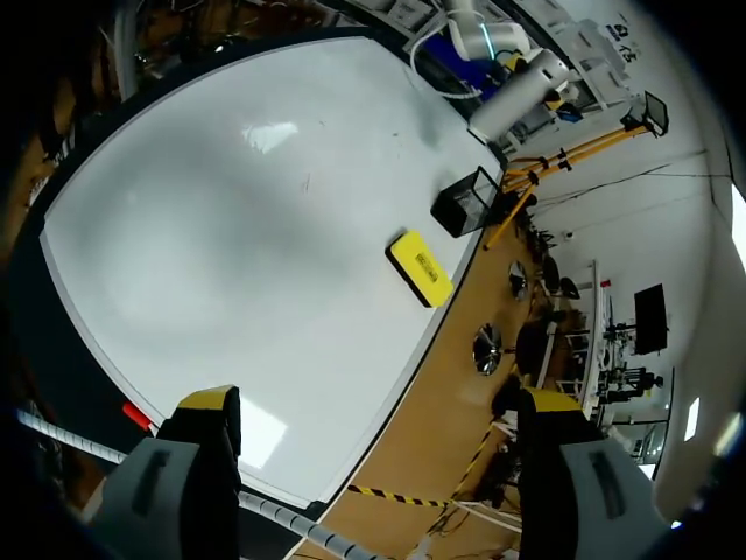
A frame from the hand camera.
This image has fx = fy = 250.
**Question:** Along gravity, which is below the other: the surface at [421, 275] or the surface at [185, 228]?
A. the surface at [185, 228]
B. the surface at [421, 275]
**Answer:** A

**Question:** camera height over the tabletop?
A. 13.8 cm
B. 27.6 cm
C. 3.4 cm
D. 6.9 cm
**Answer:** B

